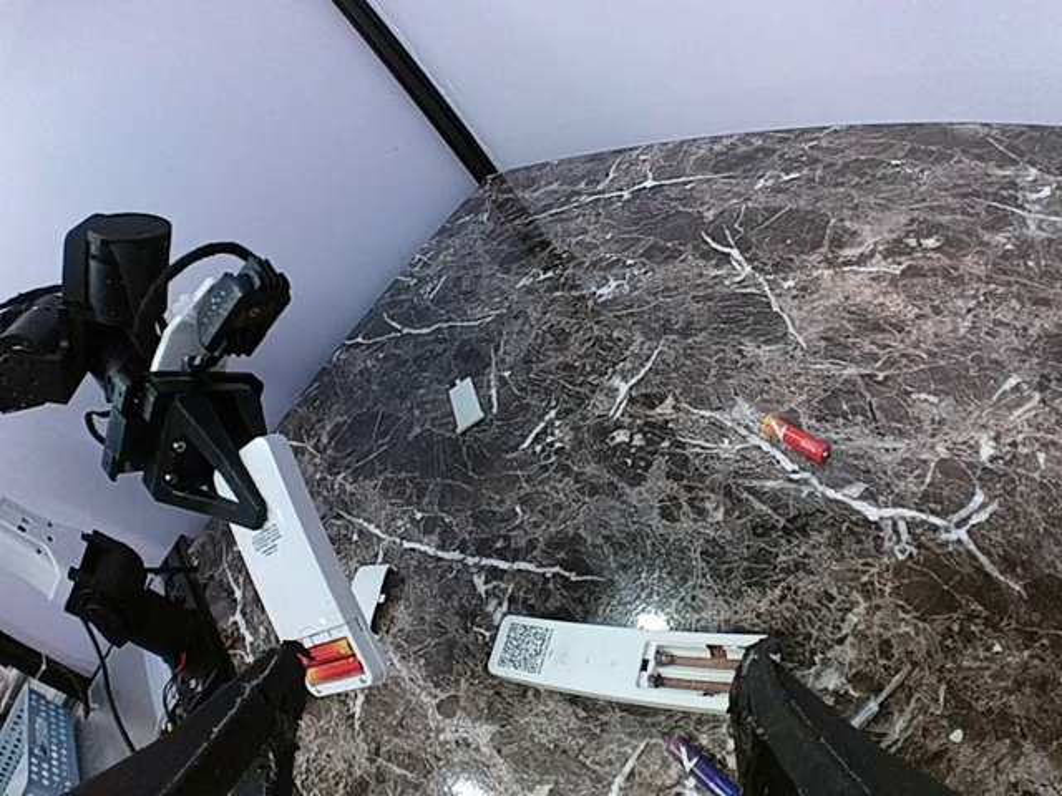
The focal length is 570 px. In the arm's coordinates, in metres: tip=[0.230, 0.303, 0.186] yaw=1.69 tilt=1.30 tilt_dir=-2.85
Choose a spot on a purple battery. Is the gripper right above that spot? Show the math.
Purple battery: pixel (687, 755)
Going straight down, the gripper lands at: (734, 769)
Error right in the image ~ -0.019 m
Error up in the image ~ 0.010 m
Image right, in the arm's axes = (cos(yaw), sin(yaw)) = (cos(1.69), sin(1.69)) = (-0.119, 0.993)
Image up, in the arm's axes = (-sin(yaw), cos(yaw)) = (-0.993, -0.119)
Move = error right * image right + error up * image up = -0.019 * (-0.119, 0.993) + 0.010 * (-0.993, -0.119) = (-0.008, -0.020) m
Target = tip + move = (0.230, 0.303) + (-0.008, -0.020) = (0.222, 0.283) m
Length of the move = sqrt((-0.008)**2 + (-0.020)**2) = 0.022 m
Lined up (within 0.02 m)? 0.022 >= 0.02, so no
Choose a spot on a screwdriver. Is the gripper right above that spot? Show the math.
Screwdriver: pixel (868, 712)
Going straight down, the gripper lands at: (734, 769)
Error right in the image ~ 0.062 m
Error up in the image ~ 0.008 m
Image right, in the arm's axes = (cos(yaw), sin(yaw)) = (cos(1.69), sin(1.69)) = (-0.119, 0.993)
Image up, in the arm's axes = (-sin(yaw), cos(yaw)) = (-0.993, -0.119)
Move = error right * image right + error up * image up = 0.062 * (-0.119, 0.993) + 0.008 * (-0.993, -0.119) = (-0.015, 0.061) m
Target = tip + move = (0.230, 0.303) + (-0.015, 0.061) = (0.215, 0.364) m
Length of the move = sqrt((-0.015)**2 + 0.061**2) = 0.063 m
Lined up (within 0.02 m)? 0.063 >= 0.02, so no
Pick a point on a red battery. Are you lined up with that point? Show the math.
Red battery: pixel (775, 430)
Going straight down, the gripper lands at: (734, 769)
Error right in the image ~ 0.060 m
Error up in the image ~ 0.166 m
Image right, in the arm's axes = (cos(yaw), sin(yaw)) = (cos(1.69), sin(1.69)) = (-0.119, 0.993)
Image up, in the arm's axes = (-sin(yaw), cos(yaw)) = (-0.993, -0.119)
Move = error right * image right + error up * image up = 0.060 * (-0.119, 0.993) + 0.166 * (-0.993, -0.119) = (-0.172, 0.040) m
Target = tip + move = (0.230, 0.303) + (-0.172, 0.040) = (0.058, 0.343) m
Length of the move = sqrt((-0.172)**2 + 0.040**2) = 0.177 m
Lined up (within 0.02 m)? 0.177 >= 0.02, so no
